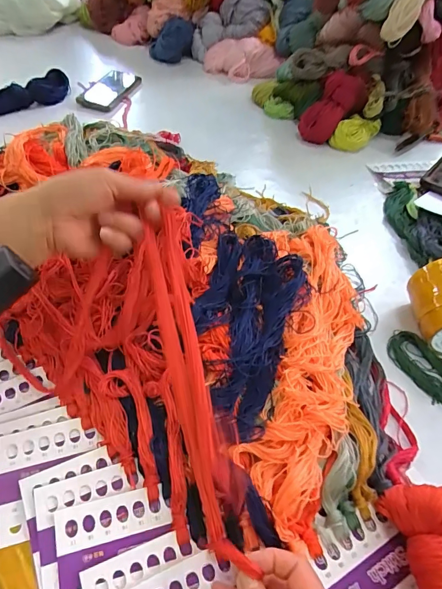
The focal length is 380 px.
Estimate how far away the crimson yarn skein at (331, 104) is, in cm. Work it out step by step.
Edge pixels: (356, 75), (310, 143)
Real span: about 15.0 cm
Apparent span = sqrt((356 - 310)^2 + (143 - 75)^2) = 82 px
Distance from the camera = focal length * real span / apparent span = 380 * 15.0 / 82 = 69.5 cm
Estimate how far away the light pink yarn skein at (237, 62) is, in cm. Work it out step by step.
Edge pixels: (203, 67), (281, 60)
Real span: about 17.4 cm
Apparent span = sqrt((281 - 203)^2 + (67 - 60)^2) = 78 px
Distance from the camera = focal length * real span / apparent span = 380 * 17.4 / 78 = 84.8 cm
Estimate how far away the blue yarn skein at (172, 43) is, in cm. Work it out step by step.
Edge pixels: (172, 18), (172, 64)
Real span: about 10.5 cm
Apparent span = 64 - 18 = 46 px
Distance from the camera = focal length * real span / apparent span = 380 * 10.5 / 46 = 86.7 cm
